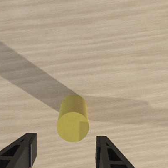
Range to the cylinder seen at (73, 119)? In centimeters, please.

17.0 centimeters

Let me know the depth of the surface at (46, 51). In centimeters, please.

20.4 centimeters

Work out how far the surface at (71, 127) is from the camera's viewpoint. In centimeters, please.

17.2 centimeters

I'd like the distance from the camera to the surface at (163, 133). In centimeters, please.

22.3 centimeters

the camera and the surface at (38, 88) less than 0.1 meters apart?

no

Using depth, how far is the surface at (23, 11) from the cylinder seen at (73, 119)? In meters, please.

0.093 meters

